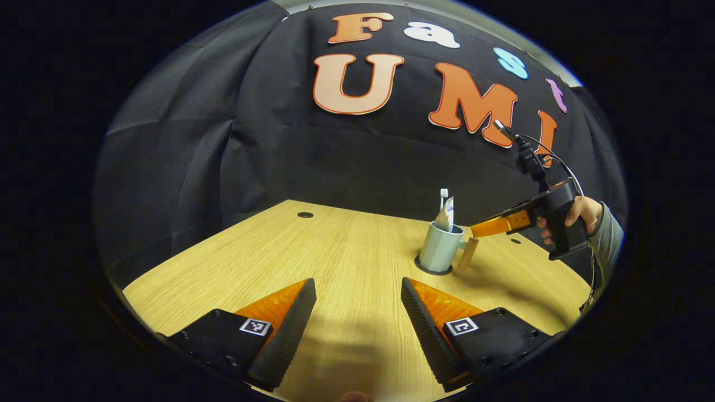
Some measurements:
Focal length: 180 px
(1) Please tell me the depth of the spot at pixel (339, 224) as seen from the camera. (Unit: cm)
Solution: 52.9 centimeters
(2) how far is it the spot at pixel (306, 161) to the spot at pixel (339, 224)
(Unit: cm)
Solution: 29.5 centimeters
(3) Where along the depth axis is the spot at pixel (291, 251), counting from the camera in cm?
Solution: 35.3 centimeters
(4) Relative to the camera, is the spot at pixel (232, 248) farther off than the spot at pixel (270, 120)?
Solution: no
